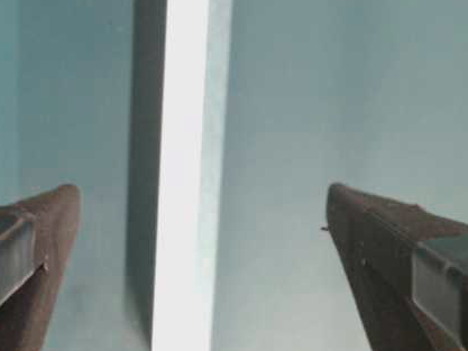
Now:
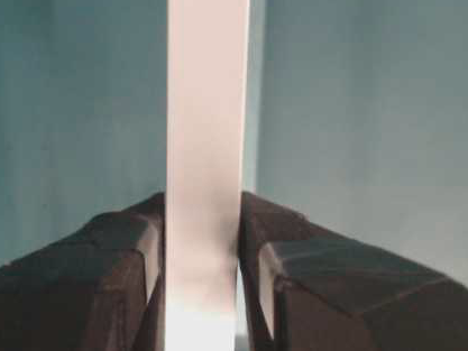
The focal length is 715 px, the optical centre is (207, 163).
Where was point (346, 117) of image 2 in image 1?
[327, 162]
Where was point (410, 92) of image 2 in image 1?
[411, 131]
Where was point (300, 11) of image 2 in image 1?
[269, 21]
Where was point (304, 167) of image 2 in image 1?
[272, 228]
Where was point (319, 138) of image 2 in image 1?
[292, 189]
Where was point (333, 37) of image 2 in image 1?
[312, 56]
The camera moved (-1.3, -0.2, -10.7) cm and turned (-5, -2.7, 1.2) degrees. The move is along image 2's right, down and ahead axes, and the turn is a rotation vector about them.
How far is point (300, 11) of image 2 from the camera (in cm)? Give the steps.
Match in image 1: (269, 21)
Lens distortion: small
With the camera's turn undone = (269, 21) rotated by (5, 2.7, -1.2) degrees = (301, -48)
Shift in y = -48 - 11 = -59 px
Pixels from centre = -48 - 163 = -211 px
Depth = (focal length × move down - pixels from centre × move ahead) / shift = (715 × (-0.2) - (-211) × (-10.7)) / (-59) = (-143 - 2257.7) / (-59) = -2400.7 / (-59) = 40.7 cm
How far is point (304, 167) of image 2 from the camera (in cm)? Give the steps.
Match in image 1: (272, 228)
Lens distortion: small
With the camera's turn undone = (272, 228) rotated by (5, 2.7, -1.2) degrees = (307, 164)
Shift in x = 307 - 304 = 3 px, too small to triangulate
Estimated depth ≈ 42.9 cm
